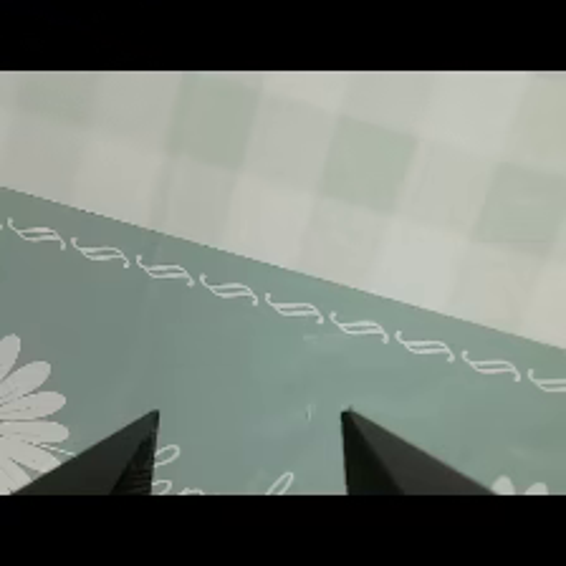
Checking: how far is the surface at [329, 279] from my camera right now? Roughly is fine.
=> 30 centimeters
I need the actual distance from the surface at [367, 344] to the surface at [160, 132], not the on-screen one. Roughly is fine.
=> 15 centimeters
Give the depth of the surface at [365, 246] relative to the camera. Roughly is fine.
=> 30 centimeters
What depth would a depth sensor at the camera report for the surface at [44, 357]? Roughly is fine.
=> 32 centimeters
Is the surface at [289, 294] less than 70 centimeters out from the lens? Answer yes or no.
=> yes
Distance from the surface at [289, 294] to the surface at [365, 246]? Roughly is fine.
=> 5 centimeters
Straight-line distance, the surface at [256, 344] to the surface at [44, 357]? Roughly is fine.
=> 12 centimeters
